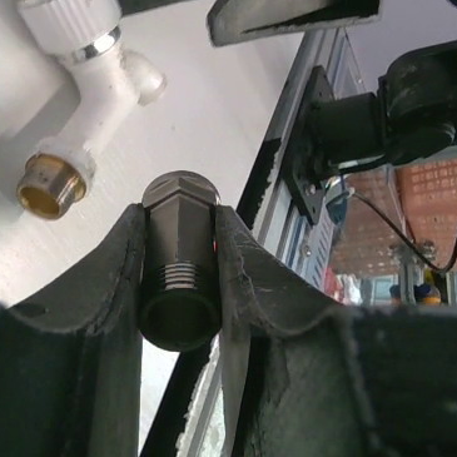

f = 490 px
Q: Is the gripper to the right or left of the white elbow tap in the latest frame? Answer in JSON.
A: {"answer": "right"}
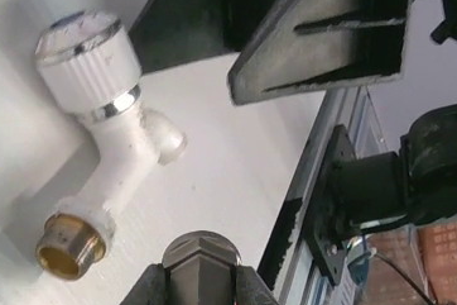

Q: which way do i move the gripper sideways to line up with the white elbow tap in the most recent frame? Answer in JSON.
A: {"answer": "left"}
